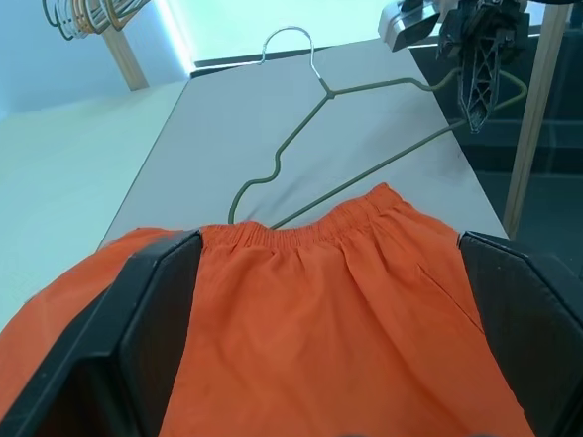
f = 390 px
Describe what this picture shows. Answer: A gripper's dark fingers are in front of an orange garment with a gathered waistband, with a green hanger lying on a pale surface behind it and another robotic gripper at the upper right.
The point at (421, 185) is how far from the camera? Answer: 14.6 in
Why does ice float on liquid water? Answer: Ice is less dense than liquid water because water expands as it freezes.
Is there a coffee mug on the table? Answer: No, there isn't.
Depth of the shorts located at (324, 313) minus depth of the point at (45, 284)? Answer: -4.7 in
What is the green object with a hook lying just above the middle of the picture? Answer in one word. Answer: Hanger
